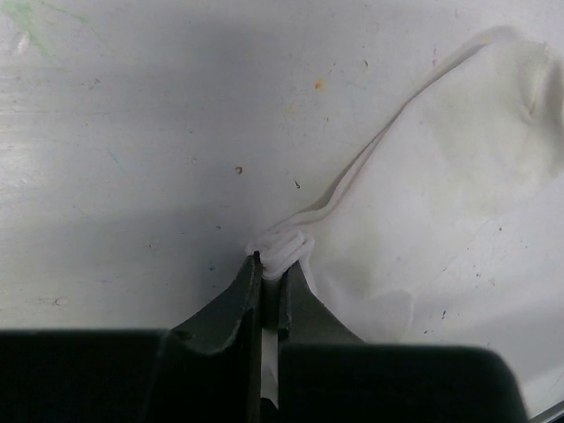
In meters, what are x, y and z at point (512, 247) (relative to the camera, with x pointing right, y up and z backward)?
(0.151, -0.023, -0.243)

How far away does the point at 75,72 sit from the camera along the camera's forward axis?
0.11 metres

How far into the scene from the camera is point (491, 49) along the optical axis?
173 mm

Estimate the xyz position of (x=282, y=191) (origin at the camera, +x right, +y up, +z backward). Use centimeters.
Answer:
(0.0, 0.8, -15.2)

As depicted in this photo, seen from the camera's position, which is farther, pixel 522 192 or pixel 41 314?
pixel 522 192

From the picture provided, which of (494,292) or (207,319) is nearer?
(207,319)

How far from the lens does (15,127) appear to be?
107mm

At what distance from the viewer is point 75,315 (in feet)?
0.44

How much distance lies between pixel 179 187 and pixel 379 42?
0.09 meters

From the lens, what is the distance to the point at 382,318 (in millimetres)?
203

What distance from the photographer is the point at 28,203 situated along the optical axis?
115 mm

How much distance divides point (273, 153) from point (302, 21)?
0.05 m

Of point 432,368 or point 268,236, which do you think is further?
point 268,236

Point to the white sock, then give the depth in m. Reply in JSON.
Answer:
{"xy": [449, 199], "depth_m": 0.193}

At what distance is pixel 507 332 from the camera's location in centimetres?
28.5

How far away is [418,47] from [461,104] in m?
0.04

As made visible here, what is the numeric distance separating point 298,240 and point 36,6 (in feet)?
0.36

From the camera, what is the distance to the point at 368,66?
0.15 metres
